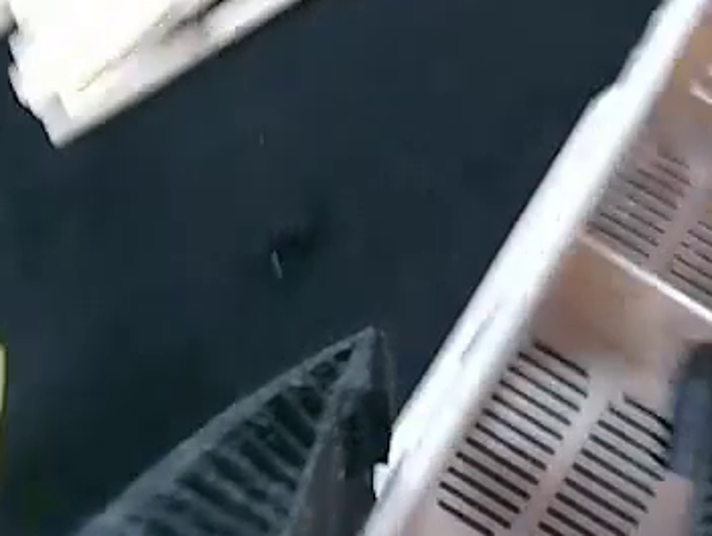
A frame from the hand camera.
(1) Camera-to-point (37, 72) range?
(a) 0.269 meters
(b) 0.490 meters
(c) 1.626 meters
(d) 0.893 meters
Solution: a
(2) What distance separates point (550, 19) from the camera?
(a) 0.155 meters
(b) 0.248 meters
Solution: b
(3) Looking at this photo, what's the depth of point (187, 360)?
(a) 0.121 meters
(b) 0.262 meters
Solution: b
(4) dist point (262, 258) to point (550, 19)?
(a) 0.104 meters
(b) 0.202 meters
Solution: a
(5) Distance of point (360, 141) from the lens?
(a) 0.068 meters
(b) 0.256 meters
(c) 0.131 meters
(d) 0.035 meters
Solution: b
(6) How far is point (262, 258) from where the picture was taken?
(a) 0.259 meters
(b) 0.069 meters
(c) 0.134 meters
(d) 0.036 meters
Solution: a
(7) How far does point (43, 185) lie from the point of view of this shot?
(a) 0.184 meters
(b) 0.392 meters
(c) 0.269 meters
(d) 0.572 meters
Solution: c
